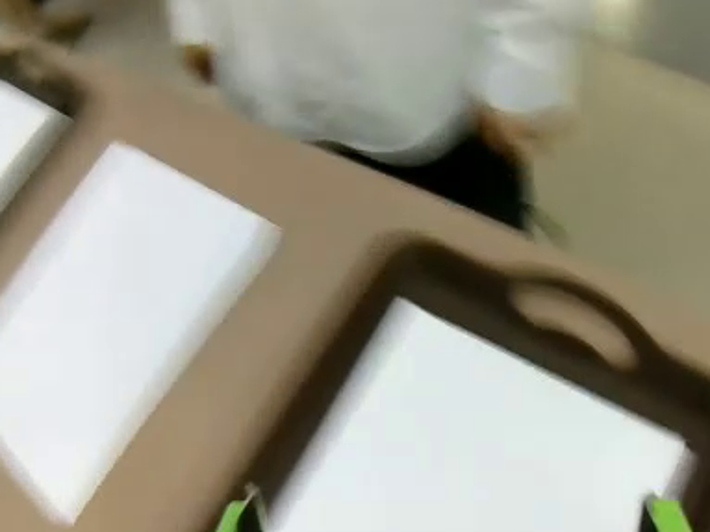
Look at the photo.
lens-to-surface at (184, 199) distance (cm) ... 58.5
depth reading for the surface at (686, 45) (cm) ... 162.1
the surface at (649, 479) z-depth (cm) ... 37.3
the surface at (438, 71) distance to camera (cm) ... 62.2
